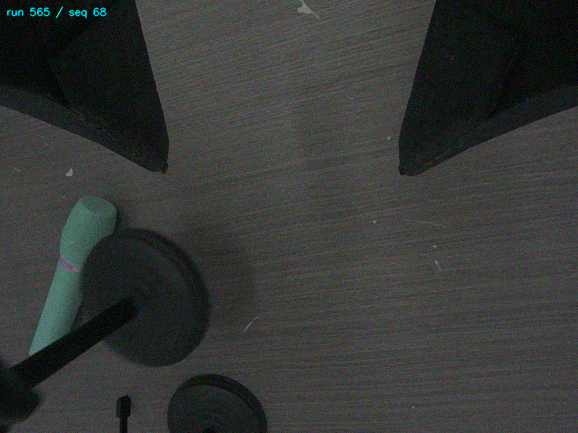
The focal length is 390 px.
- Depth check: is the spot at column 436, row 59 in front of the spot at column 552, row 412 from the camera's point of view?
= Yes
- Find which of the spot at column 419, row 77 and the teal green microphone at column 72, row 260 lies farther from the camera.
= teal green microphone at column 72, row 260
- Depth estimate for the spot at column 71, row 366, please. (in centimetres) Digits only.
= 44.4
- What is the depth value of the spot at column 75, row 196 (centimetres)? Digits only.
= 39.6
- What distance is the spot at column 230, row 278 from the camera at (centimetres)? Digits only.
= 38.3
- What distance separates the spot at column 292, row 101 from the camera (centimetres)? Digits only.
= 33.7
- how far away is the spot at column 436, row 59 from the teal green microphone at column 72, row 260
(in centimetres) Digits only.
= 36.6
